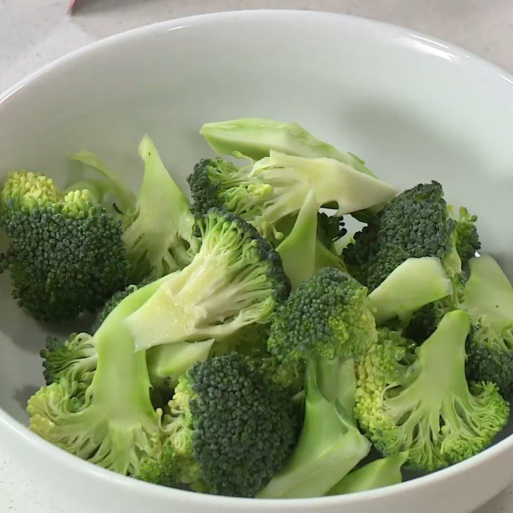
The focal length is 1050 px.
Question: Based on this photo, what's the distance between the broccoli at pixel column 329, row 379 and the broccoli stem at pixel column 272, row 138?
Answer: 10.5 centimeters

Question: Is distance camera to the broccoli stalk slice at pixel column 106, row 401 smaller than 60 centimeters? Answer yes or no.
Answer: Yes

Question: What's the depth of the broccoli stem at pixel column 272, row 138 in this frame?
Answer: 41.4 centimeters

Question: How far into the scene is the green broccoli head at pixel column 282, row 188, counting from the camera?
Answer: 40.2 centimeters

Question: Tell me which of the broccoli at pixel column 329, row 379 and the surface at column 299, row 22 is more distant from the lens.
Answer: The surface at column 299, row 22

